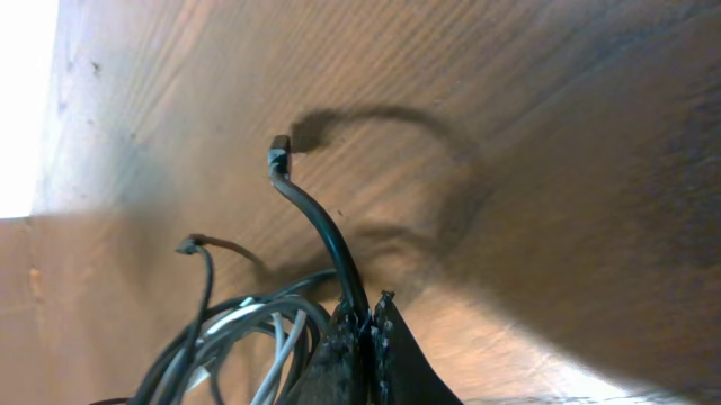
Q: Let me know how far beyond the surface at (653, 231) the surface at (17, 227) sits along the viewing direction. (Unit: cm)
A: 74.2 centimetres
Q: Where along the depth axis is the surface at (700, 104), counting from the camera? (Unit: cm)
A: 7.9 centimetres
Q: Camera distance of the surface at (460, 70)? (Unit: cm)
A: 11.4 centimetres
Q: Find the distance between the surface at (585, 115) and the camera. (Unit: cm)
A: 9.3 centimetres
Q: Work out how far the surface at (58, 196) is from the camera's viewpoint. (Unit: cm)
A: 57.2 centimetres
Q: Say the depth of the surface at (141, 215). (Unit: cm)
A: 32.1 centimetres
